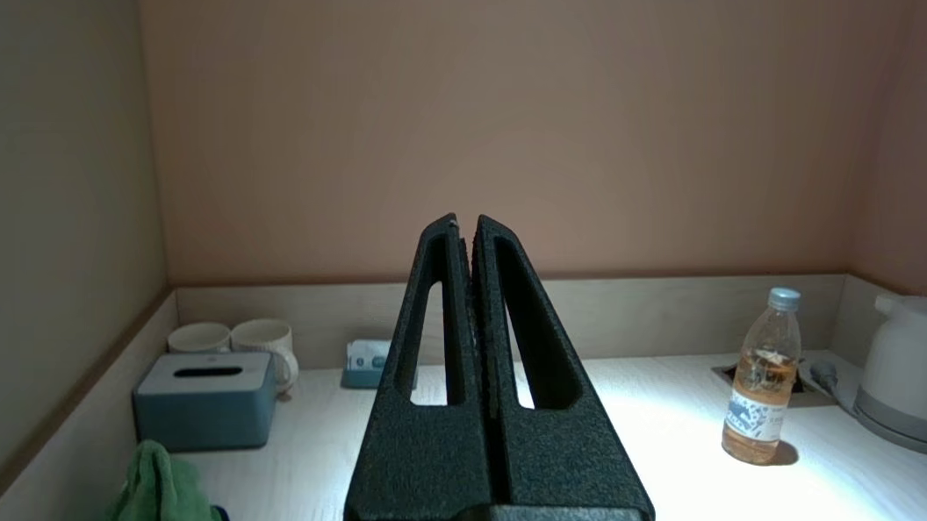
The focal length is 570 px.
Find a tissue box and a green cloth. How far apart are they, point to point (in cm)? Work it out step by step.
Tissue box: at (204, 396), depth ≈ 71.7 cm
Green cloth: at (161, 510), depth ≈ 55.9 cm
Gap in the image plane ≈ 7.5 cm
Depth gap = 71.7 - 55.9 = 15.8 cm
Straight-line distance = √(gap in the image plane² + depth gap²) = √(7.5² + 15.8²) = 17.5 cm
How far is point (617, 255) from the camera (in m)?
0.990
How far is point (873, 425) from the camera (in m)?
0.809
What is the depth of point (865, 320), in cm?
100.4
